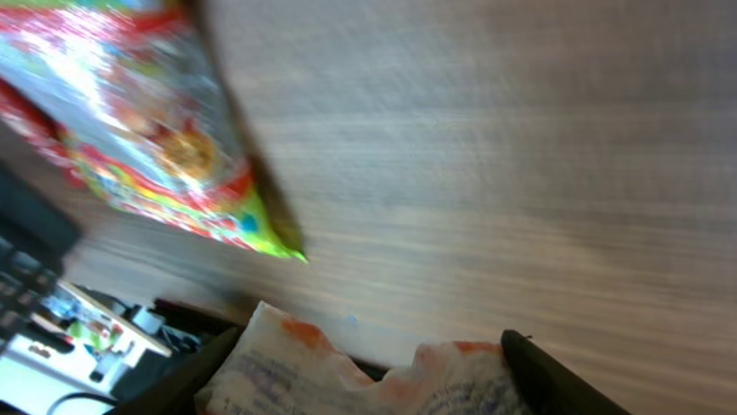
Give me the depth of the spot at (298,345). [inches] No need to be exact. 3 in.
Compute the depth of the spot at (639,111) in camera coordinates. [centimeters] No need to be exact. 10 cm.
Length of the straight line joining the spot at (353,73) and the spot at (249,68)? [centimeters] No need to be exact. 4 cm.
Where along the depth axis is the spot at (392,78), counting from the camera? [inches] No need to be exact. 5 in.
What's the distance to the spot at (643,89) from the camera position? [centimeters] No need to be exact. 9 cm.
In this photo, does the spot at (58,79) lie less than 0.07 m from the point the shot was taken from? No.
